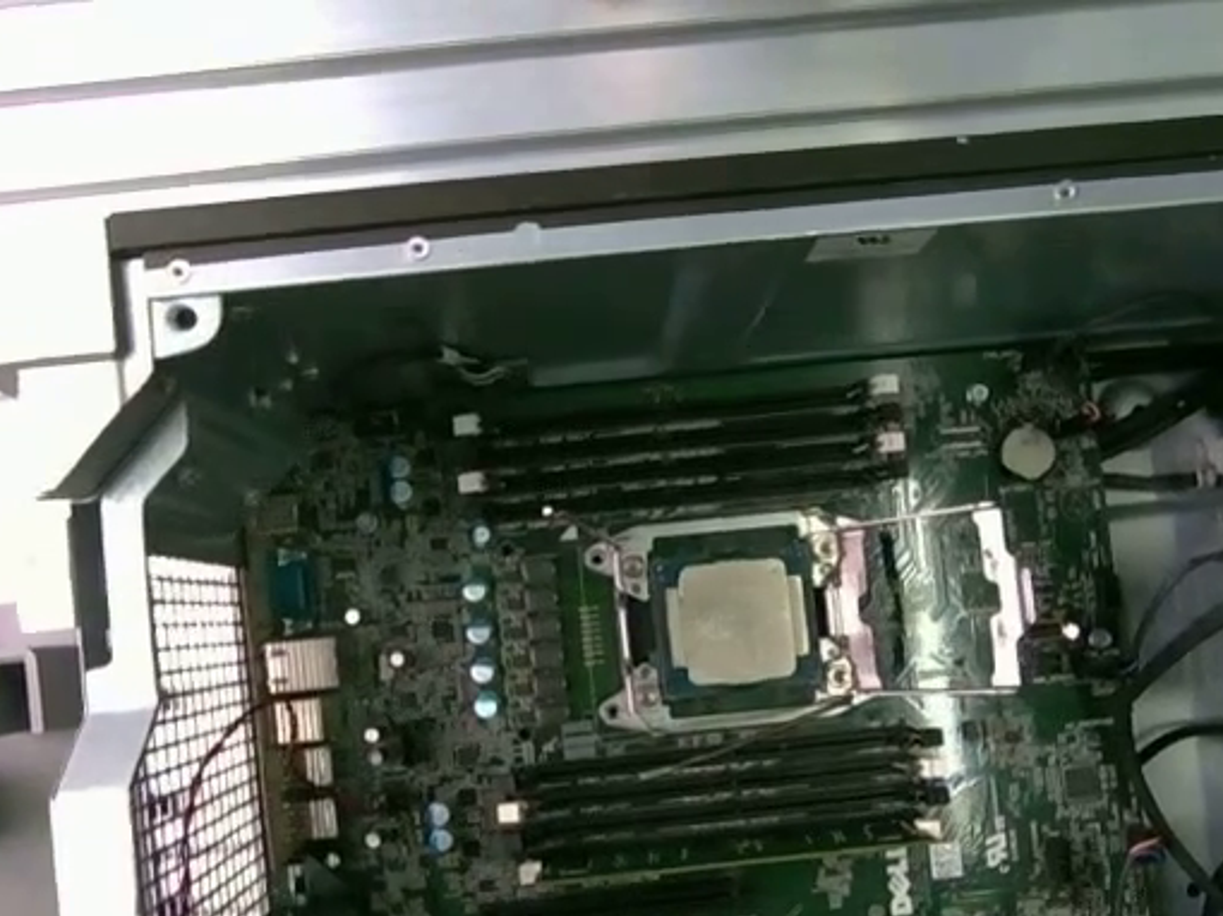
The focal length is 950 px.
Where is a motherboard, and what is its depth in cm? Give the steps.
Location: (742, 653)
Edges: (271, 741), (1105, 724)
Size in pixels = sqrt((1105 - 271)**2 + (741 - 724)**2) = 834 px
True size ~ 29.8 cm
Distance from the camera = focal length * true size / size in pixels = 950 * 29.8 / 834 = 33.9 cm
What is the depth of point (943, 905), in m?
0.346
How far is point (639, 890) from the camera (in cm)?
34.3
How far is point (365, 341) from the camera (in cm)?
27.1
